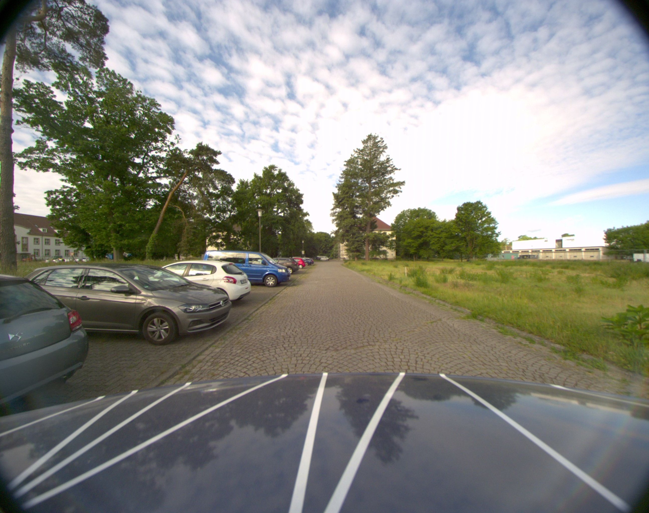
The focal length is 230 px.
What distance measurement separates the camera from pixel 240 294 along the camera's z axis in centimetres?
740

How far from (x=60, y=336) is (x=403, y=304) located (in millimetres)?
7953

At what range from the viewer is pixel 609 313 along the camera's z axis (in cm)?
629

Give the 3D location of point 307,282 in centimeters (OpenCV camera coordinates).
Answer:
(-122, 158, 1555)

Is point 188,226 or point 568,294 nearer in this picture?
point 568,294

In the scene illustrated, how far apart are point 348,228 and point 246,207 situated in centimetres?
2822

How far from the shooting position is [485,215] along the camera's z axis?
129ft

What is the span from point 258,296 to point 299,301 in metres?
2.57

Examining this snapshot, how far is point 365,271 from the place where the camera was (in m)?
23.3

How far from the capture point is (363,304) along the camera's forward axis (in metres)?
7.96

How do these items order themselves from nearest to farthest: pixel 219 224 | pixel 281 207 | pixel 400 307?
1. pixel 400 307
2. pixel 219 224
3. pixel 281 207

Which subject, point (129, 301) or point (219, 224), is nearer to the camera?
point (129, 301)

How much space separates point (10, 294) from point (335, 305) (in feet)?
21.9

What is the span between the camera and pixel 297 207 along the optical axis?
220 feet

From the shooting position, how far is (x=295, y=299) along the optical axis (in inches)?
364

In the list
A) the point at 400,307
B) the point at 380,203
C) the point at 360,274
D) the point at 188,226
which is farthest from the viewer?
the point at 380,203

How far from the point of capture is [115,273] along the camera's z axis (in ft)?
15.2

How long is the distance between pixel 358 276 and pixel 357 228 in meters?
34.5

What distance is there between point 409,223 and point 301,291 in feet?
179

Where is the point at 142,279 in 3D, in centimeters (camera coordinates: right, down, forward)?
(-398, 44, 495)

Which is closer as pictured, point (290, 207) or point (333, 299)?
point (333, 299)

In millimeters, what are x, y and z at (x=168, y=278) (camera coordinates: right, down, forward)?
(-3794, 472, 5490)

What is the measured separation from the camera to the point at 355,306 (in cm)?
764
